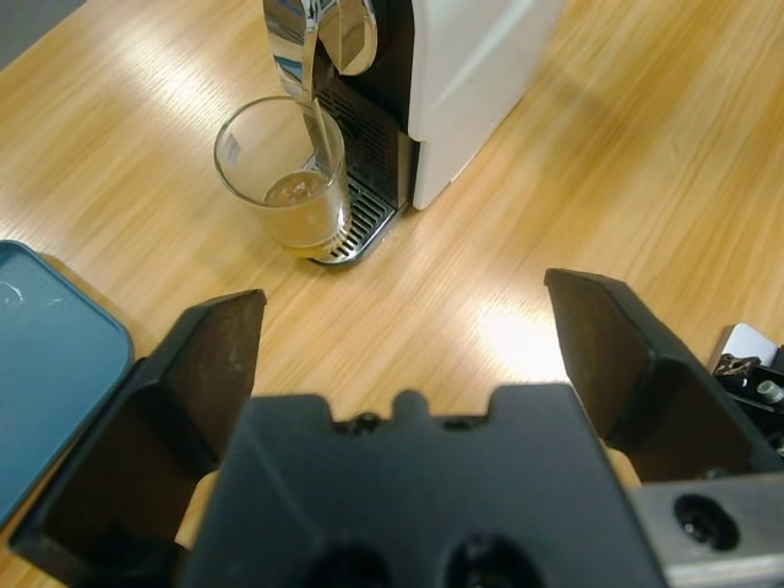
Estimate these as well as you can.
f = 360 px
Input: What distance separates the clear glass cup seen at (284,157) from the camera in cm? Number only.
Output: 26.0
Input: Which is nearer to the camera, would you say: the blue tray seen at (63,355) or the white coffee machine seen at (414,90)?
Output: white coffee machine
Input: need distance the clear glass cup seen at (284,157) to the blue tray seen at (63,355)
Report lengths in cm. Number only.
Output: 22.8
